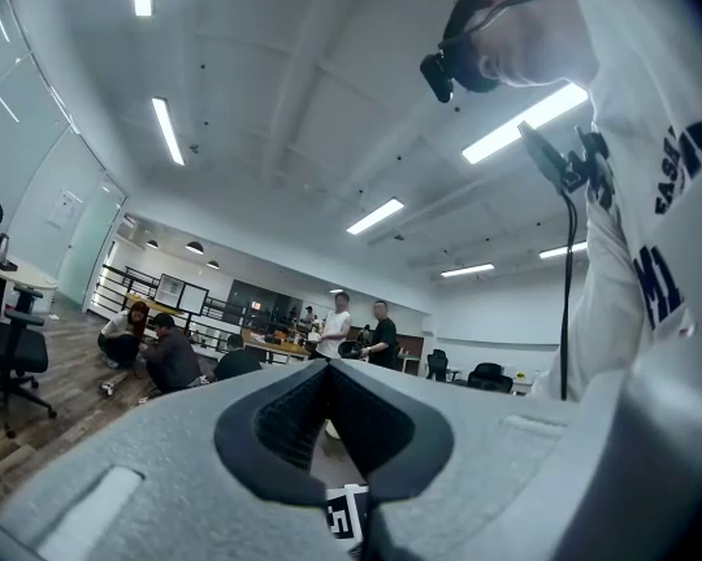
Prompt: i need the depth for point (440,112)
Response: ~5.7ft

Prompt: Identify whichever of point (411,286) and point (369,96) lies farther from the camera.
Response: Point (411,286)

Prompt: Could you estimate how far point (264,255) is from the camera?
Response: ~11.9ft

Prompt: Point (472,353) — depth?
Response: ~14.9ft

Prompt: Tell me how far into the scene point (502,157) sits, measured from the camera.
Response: ~6.5ft

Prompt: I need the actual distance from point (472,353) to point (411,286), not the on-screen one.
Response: ~7.9ft

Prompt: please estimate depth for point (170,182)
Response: ~8.8ft

